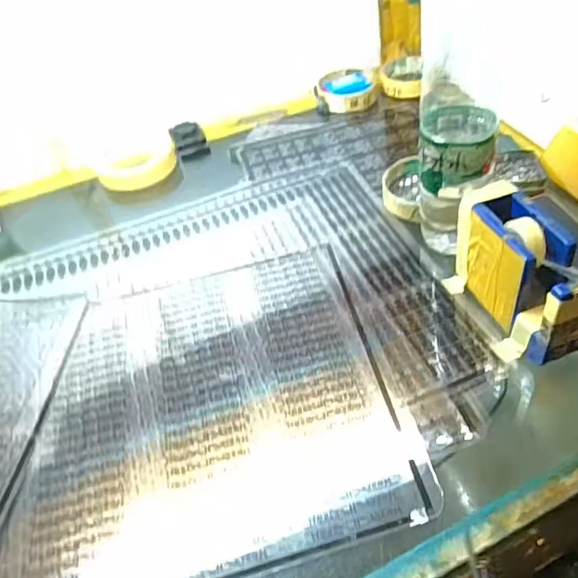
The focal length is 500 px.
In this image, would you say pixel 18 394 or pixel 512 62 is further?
pixel 512 62

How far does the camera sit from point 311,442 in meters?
0.356

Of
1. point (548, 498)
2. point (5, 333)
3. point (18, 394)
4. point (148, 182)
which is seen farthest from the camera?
point (148, 182)

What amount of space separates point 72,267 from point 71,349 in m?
0.122

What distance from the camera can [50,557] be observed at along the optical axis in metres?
0.332

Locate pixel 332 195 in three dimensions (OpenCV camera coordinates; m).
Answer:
(0.054, -0.098, 0.580)

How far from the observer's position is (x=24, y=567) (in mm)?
331

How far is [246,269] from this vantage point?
1.679 ft

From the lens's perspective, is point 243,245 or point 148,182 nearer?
point 243,245

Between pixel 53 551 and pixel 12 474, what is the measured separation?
7.7 cm

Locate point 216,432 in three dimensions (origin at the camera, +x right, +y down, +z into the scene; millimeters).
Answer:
(-52, 109, 378)

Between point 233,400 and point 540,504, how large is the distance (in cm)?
23.7

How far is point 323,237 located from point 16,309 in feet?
0.974

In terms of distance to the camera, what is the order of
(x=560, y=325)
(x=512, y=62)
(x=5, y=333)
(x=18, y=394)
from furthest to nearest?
(x=512, y=62)
(x=5, y=333)
(x=18, y=394)
(x=560, y=325)

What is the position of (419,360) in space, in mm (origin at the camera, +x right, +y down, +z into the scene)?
(105, 58, 386)

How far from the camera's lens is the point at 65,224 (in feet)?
2.421

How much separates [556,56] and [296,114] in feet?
1.115

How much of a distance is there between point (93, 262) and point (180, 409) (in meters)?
0.234

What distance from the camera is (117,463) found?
37.6 cm

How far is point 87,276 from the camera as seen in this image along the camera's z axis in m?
0.553

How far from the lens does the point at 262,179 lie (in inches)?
24.82

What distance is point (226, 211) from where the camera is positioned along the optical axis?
23.43 inches
